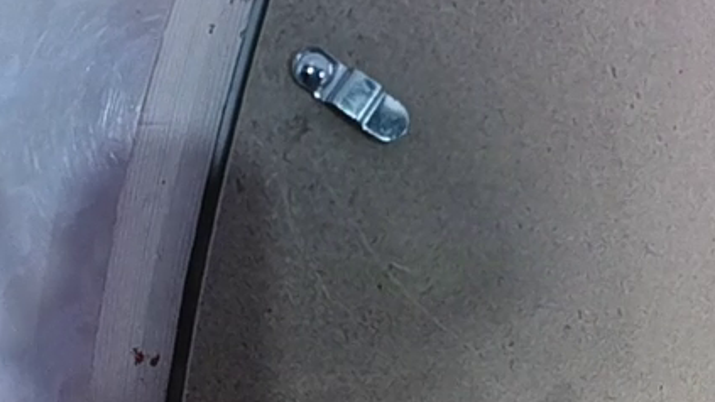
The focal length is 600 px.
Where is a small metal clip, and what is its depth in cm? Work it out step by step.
Location: (354, 93)
Edges: (294, 55), (406, 131)
Span in pixels = √((406 - 294)² + (131 - 55)²) = 135 px
Actual span ≈ 3.2 cm
Distance = focal length · actual span / span in pixels = 600 · 3.2 / 135 = 14.2 cm
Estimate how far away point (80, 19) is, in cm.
11.5
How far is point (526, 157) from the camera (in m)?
0.15
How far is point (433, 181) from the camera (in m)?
0.14
